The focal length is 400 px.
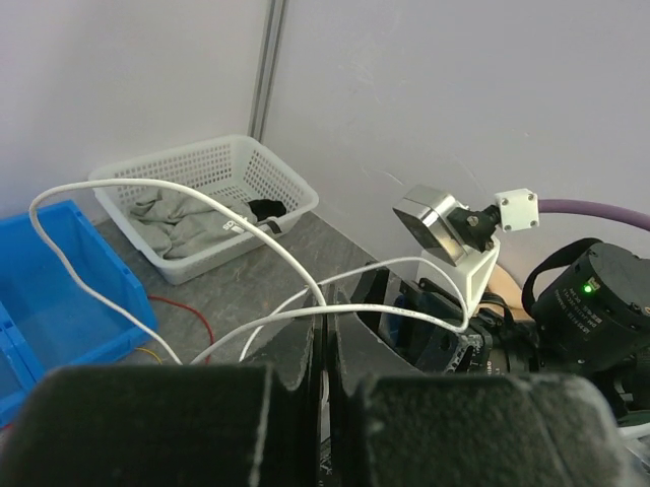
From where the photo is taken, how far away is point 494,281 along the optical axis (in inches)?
26.04

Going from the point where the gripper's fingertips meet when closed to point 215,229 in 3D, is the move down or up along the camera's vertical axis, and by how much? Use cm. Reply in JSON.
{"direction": "up", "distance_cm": 4.5}

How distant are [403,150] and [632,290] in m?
0.595

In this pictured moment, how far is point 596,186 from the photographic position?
600 mm

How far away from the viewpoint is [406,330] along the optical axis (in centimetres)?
26.2

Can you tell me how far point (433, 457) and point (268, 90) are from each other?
3.086 ft

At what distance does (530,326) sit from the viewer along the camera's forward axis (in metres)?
0.252

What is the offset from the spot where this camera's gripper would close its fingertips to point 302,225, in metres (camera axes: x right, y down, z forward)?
(-0.062, -0.061, 0.733)

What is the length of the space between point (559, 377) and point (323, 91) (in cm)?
84.5

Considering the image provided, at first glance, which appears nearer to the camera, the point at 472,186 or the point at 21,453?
the point at 21,453

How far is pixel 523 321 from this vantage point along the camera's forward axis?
26.2 cm

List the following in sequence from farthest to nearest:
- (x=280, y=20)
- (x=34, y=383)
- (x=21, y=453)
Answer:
(x=280, y=20) > (x=34, y=383) > (x=21, y=453)

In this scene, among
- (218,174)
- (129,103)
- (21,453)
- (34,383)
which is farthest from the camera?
(218,174)

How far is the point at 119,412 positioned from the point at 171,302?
683 millimetres

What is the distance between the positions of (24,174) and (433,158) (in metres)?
0.671

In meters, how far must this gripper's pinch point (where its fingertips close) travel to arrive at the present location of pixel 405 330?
0.131

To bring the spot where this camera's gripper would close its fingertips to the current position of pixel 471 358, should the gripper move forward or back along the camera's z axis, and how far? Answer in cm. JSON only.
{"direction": "forward", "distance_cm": 3.9}

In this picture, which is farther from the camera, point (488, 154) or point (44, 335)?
point (488, 154)

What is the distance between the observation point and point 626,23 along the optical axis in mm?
502

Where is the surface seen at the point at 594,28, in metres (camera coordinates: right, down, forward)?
(0.350, -0.287, 0.522)

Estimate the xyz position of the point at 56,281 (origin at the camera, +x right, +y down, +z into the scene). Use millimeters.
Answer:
(-438, 58, 628)

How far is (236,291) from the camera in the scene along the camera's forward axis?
71.2 cm

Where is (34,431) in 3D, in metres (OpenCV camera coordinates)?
(-0.023, 0.014, 0.030)

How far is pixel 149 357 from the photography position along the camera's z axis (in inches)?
23.16

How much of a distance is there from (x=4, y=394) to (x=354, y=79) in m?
0.734

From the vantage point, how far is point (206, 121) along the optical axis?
82.4cm

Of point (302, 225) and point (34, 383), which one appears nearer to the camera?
point (34, 383)
